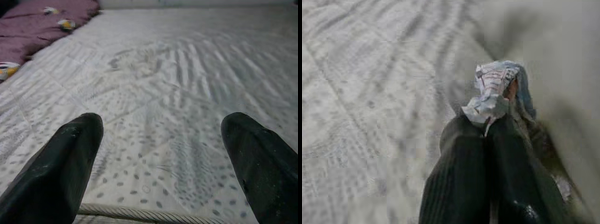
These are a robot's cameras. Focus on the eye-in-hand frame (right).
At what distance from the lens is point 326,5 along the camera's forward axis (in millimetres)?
483

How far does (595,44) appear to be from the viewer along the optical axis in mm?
118

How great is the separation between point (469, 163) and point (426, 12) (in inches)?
16.47

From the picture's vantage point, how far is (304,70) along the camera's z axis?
1.001ft

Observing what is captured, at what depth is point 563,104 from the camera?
123 mm

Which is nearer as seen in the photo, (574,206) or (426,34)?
(574,206)

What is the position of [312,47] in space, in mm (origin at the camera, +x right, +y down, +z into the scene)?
(-189, -87, 348)

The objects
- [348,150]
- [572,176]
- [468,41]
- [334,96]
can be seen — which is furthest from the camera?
[468,41]

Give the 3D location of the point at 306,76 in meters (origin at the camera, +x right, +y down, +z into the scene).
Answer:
(-0.165, -0.041, 0.293)

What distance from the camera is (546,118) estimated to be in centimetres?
13.2

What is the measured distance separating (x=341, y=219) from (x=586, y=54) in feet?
0.572

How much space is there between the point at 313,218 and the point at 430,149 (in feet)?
0.290

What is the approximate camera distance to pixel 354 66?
1.002 ft

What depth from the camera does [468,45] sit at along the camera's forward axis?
1.103 feet

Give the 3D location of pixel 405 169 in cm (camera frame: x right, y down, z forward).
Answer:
(-3.4, 4.3, 18.9)

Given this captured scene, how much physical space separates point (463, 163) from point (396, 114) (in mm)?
181

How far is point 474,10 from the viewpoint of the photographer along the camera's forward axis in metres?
0.436

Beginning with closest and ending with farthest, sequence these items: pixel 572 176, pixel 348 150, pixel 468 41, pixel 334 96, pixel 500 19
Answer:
pixel 572 176 → pixel 500 19 → pixel 348 150 → pixel 334 96 → pixel 468 41

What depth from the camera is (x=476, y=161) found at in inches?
2.53

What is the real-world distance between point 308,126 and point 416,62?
0.136 metres

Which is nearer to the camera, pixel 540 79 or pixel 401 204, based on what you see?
pixel 540 79

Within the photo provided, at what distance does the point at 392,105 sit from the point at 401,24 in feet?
0.667

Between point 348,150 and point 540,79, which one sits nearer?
point 540,79
